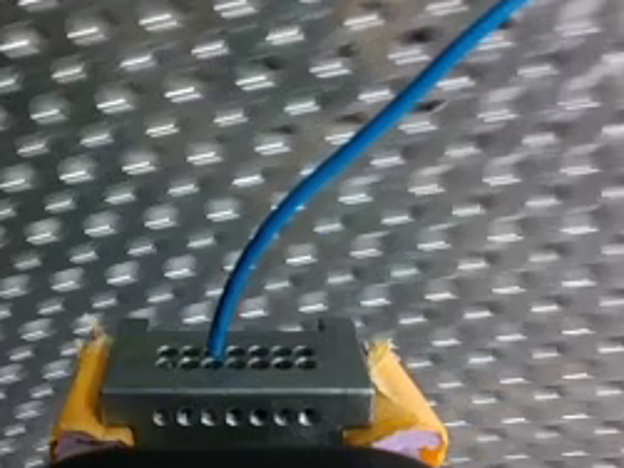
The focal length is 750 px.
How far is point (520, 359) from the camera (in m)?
0.25
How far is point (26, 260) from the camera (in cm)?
24.6
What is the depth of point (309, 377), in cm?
11.5
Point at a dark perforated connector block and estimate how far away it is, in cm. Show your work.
Pixel: (282, 394)
Edge pixels: (105, 385), (368, 382)
Apparent size = √((368 − 105)² + (385 − 382)²) = 263 px
True size ≈ 4.0 cm
Depth = focal length × true size ÷ apparent size = 750 × 4.0 ÷ 263 = 11.4 cm
